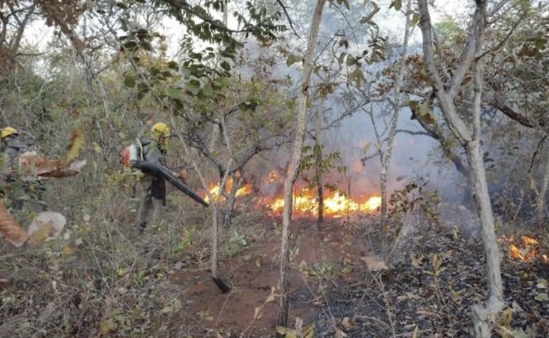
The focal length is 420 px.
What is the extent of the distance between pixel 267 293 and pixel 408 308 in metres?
1.99

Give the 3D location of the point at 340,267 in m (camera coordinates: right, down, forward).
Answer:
(1.12, 1.67, 7.14)

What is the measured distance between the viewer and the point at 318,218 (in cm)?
1112

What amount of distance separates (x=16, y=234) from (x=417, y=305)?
5080mm

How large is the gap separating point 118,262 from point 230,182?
8.42 m

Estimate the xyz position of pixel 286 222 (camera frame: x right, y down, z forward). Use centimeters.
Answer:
(13, 58, 450)

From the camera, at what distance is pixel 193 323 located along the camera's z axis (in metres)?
5.12

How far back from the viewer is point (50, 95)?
11977 mm

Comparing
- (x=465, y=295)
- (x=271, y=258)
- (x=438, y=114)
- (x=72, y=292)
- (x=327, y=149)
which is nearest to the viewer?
(x=72, y=292)

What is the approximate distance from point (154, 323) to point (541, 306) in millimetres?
4376

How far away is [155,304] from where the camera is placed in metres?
5.33

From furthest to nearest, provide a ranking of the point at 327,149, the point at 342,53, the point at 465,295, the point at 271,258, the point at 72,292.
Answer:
the point at 327,149 > the point at 271,258 > the point at 465,295 > the point at 72,292 > the point at 342,53

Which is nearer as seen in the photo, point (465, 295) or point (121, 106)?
point (465, 295)

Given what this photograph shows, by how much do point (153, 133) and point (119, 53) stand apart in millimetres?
1562

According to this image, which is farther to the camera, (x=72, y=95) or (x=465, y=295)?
(x=72, y=95)

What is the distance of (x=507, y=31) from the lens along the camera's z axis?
733 cm

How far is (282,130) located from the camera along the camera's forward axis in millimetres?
9789

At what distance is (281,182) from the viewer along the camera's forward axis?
1413cm

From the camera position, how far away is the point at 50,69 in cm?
1255

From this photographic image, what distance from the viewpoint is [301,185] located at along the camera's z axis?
1468 centimetres

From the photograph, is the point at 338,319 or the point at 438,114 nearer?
the point at 338,319

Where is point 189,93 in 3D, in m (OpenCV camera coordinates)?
(-0.71, -0.63, 3.51)

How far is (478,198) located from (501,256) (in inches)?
114
